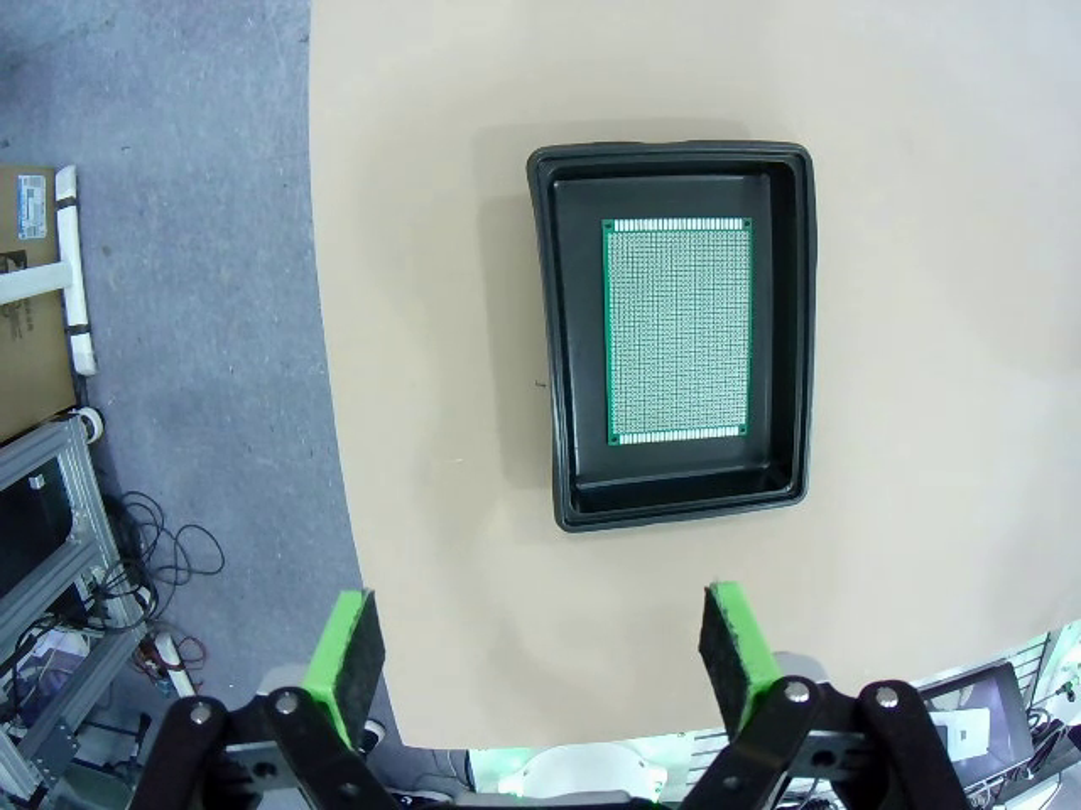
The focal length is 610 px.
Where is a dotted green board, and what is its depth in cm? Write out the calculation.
Position in the image: (678, 274)
Opposite edges: (678, 218), (678, 439)
Size in pixels = 439 - 218 = 221 px
Physical size ≈ 11.9 cm
Distance from the camera = focal length · physical size / size in pixels = 610 · 11.9 / 221 = 32.8 cm
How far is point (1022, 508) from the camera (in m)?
0.364
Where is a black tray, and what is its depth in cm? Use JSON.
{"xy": [629, 485], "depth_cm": 33.3}
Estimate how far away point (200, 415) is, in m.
1.225
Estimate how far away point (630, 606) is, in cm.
36.6
